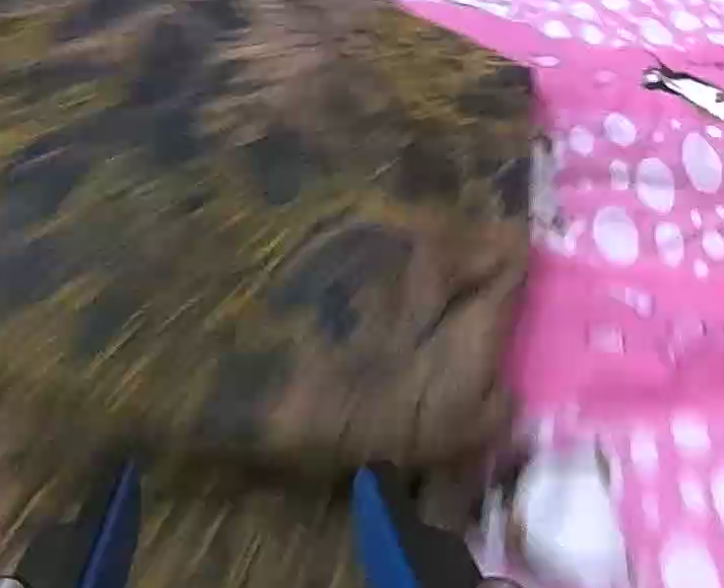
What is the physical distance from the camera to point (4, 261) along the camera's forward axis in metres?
0.208

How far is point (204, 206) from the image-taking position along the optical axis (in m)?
0.216

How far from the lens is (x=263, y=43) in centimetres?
24.9

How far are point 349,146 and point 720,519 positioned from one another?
0.585ft

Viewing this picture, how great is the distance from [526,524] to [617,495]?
0.032 meters

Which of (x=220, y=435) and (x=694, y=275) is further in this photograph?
(x=694, y=275)

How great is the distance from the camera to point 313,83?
23.5 centimetres

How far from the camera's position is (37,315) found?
19.5 centimetres

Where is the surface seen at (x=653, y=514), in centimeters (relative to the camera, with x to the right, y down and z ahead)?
(8.8, 6.2, 16.1)

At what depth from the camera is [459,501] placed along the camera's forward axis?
157 mm

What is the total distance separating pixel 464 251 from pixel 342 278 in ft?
0.133

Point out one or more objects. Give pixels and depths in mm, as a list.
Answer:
- garment (117, 230): 214 mm

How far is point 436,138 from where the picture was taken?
0.229 metres

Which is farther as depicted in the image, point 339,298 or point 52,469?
point 339,298

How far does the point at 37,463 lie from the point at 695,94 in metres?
0.303

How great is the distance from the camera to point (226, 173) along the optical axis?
0.730 ft

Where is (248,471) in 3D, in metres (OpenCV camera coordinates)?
(-0.031, 0.050, 0.166)

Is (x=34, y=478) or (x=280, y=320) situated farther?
(x=280, y=320)
